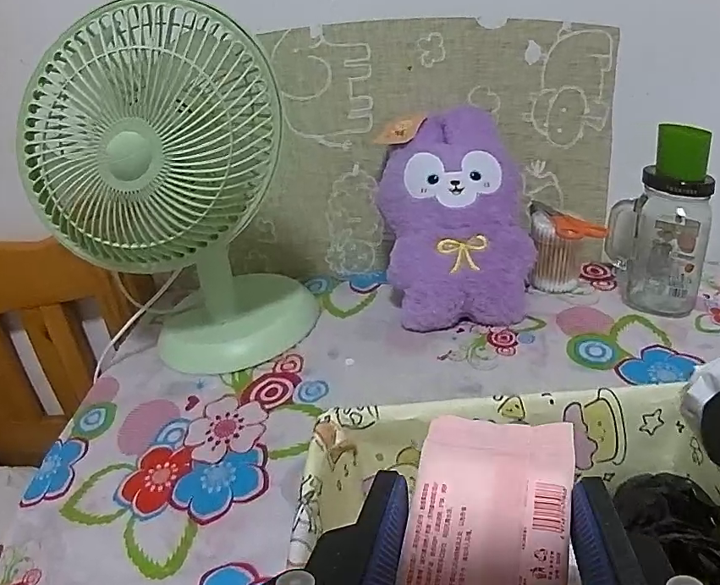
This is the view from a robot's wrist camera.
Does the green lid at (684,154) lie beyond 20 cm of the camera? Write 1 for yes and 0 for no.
1
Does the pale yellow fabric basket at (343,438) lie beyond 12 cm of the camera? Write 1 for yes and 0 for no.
1
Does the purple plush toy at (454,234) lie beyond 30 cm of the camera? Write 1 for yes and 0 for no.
1
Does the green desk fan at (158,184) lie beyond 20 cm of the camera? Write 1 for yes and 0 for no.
1
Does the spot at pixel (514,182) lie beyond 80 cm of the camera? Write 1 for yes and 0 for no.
0
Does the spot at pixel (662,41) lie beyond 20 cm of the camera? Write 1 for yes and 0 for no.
1
